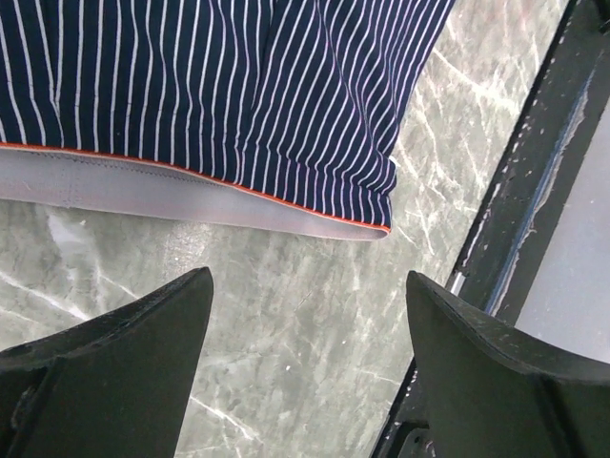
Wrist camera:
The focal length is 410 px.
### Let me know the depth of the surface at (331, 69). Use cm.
Around 21.3 centimetres

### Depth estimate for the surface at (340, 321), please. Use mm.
Around 277 millimetres

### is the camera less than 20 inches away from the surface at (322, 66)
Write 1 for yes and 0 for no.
1

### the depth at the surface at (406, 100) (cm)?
Around 25.9 centimetres

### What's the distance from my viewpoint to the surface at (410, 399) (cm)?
Around 33.6 centimetres

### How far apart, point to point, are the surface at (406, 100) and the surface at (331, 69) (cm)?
Around 6.8 centimetres

